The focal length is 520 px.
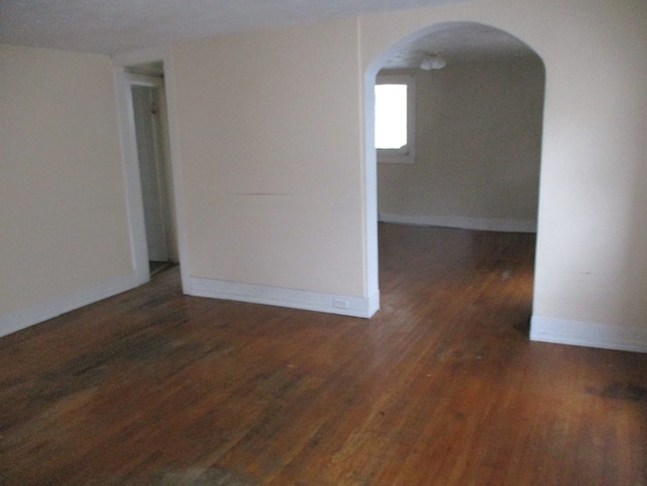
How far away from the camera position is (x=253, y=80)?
167 inches

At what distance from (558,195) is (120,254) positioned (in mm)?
3964

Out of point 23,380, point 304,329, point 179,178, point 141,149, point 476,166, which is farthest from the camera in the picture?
point 476,166

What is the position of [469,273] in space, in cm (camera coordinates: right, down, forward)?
(150, 32, 532)

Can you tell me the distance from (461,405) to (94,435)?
76.8 inches

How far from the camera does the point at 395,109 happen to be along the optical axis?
7.88 m

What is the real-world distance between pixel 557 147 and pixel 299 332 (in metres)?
2.21

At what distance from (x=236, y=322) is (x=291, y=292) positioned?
0.55m

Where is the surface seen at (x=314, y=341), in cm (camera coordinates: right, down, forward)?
(-6, 71, 375)

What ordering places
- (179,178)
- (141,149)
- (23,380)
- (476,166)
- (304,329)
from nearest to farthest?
(23,380) → (304,329) → (179,178) → (141,149) → (476,166)

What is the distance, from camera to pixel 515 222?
7.27 m

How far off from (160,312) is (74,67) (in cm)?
227

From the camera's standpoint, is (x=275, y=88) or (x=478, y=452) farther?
(x=275, y=88)

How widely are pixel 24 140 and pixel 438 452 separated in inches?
153

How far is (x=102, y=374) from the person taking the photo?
3.37 meters

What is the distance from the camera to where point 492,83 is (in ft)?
23.2

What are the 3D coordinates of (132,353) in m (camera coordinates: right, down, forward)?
(-1.35, 0.78, 3.67)

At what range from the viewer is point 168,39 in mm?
4324

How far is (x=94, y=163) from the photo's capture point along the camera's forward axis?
15.7ft

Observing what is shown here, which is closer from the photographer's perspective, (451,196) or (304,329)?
(304,329)

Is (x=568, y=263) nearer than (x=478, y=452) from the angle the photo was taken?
No

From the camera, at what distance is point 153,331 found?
407 centimetres

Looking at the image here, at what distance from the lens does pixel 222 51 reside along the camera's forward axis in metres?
4.32
